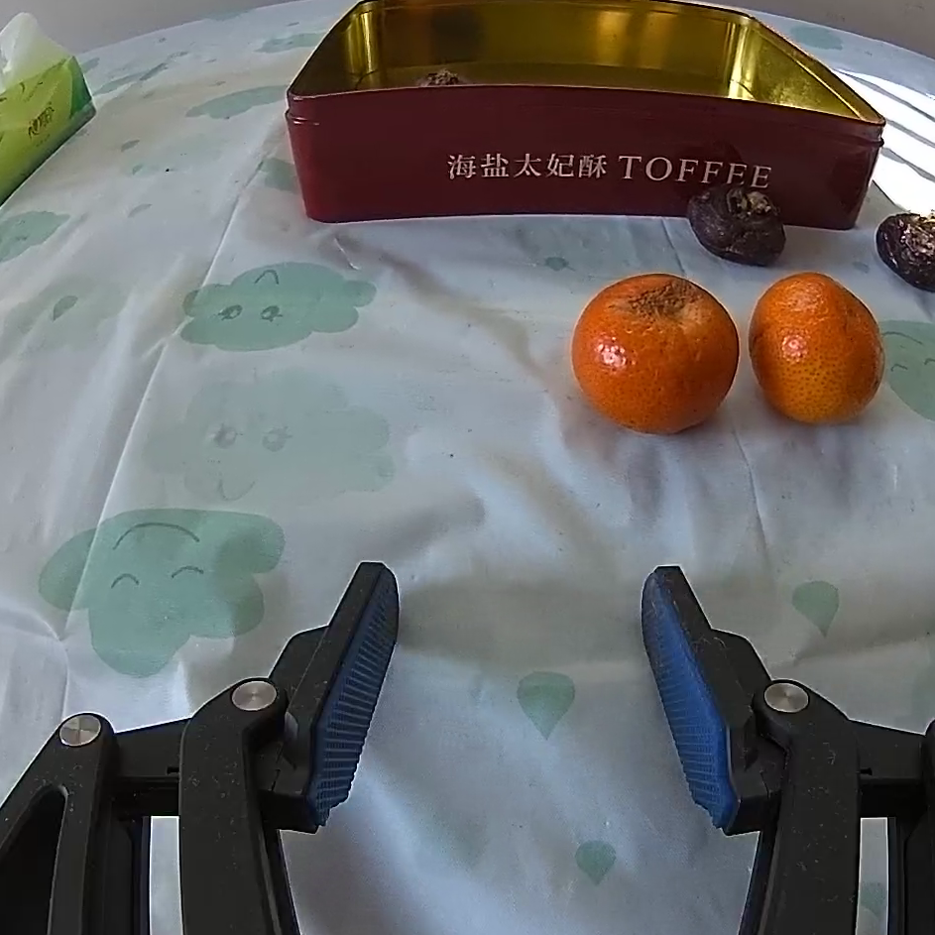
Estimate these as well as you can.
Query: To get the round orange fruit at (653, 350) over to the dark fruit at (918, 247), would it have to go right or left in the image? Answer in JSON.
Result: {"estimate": "right"}
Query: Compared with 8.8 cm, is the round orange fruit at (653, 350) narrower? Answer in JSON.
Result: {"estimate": true}
